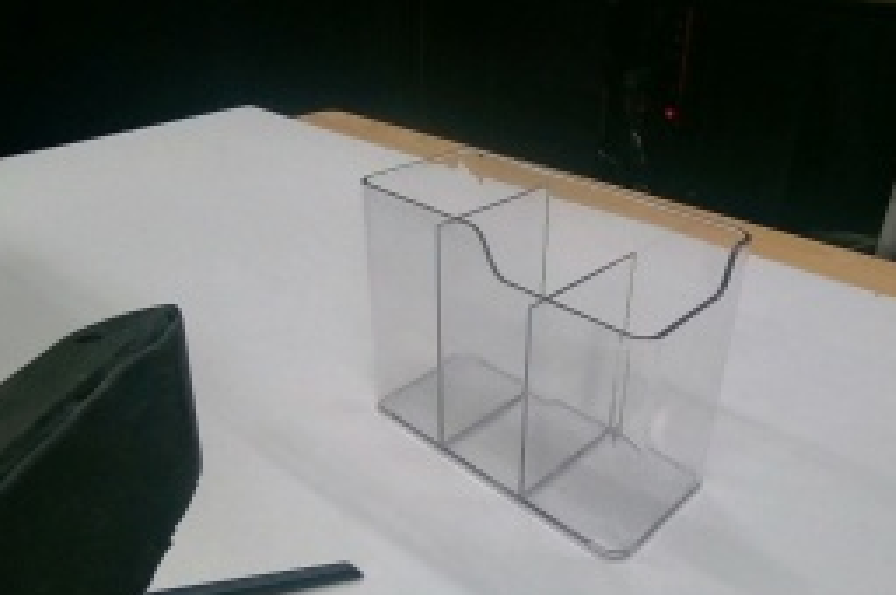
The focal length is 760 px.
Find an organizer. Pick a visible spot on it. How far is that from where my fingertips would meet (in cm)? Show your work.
Where the fingertips would meet: at (556, 324), depth ≈ 11.2 cm
Organizer: at (561, 397), depth ≈ 24.0 cm
Ahead = object depth - fingertip depth = 24.0 - 11.2 = 12.8 cm
Right of the fingertips ≈ 1.2 cm
Down from the fingertips ≈ 3.1 cm
Distance = sqrt(ahead^2 + right^2 + down^2) = sqrt(12.8^2 + 1.2^2 + 3.1^2) = 13.2 cm
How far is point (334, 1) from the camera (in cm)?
149.1
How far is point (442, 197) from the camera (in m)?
0.31
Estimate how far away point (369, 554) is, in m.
0.25
